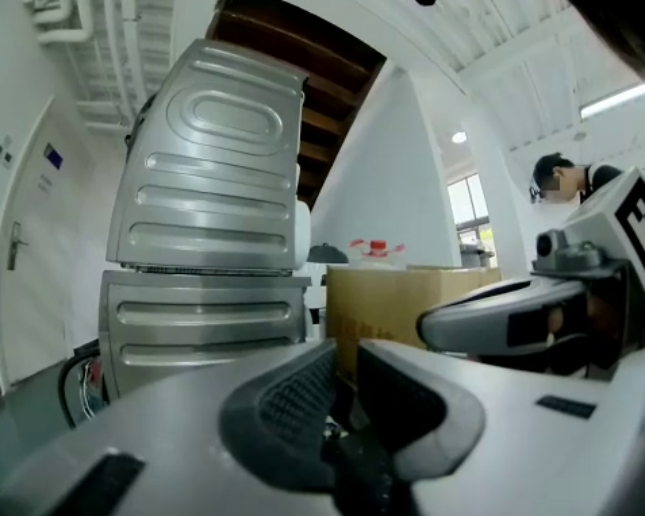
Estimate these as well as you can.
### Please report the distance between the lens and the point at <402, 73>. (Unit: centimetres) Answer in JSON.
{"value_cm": 110.4}

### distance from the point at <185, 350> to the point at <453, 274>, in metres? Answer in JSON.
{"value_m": 0.661}

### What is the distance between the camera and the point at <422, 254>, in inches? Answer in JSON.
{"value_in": 41.4}

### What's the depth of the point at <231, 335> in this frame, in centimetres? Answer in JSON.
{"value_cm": 45.9}

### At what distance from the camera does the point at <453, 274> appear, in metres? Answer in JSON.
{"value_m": 0.456}

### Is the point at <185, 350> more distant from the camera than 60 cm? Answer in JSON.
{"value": false}

